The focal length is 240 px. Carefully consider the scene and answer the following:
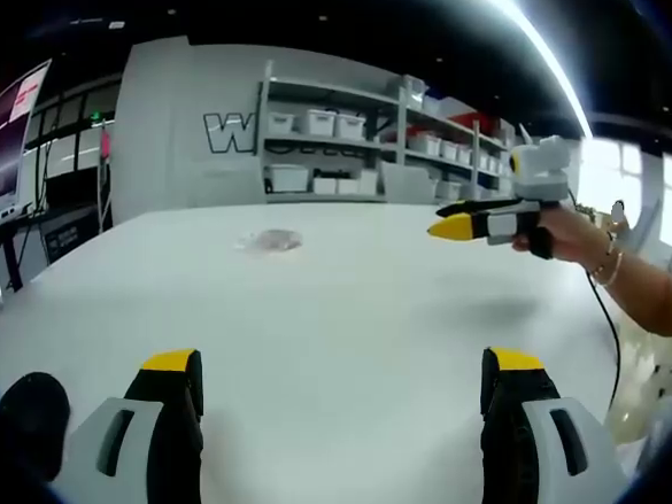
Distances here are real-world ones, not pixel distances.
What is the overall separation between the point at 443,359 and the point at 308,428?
0.384 ft

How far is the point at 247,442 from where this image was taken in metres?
0.094

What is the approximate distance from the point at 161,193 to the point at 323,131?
5.852 ft

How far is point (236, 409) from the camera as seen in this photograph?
0.116m

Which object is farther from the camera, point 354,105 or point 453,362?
point 354,105

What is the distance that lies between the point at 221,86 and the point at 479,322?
2988 mm

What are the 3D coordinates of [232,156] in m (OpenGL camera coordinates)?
(-1.142, 1.040, -2.357)

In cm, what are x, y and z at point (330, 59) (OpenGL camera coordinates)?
(-8.9, 249.4, -242.1)

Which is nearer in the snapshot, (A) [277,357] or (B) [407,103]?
(A) [277,357]

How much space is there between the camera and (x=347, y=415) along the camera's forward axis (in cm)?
12.1

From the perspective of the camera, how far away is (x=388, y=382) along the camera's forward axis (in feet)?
0.483

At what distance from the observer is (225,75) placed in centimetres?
199.2

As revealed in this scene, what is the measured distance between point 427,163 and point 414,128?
56.9 cm

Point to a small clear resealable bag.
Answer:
(270,241)

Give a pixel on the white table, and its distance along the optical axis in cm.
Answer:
(337, 316), 23.0 cm

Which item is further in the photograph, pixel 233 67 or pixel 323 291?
pixel 233 67

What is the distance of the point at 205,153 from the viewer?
85.71 inches

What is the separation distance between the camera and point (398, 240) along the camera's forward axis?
1.774 feet

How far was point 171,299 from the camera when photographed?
0.228 meters
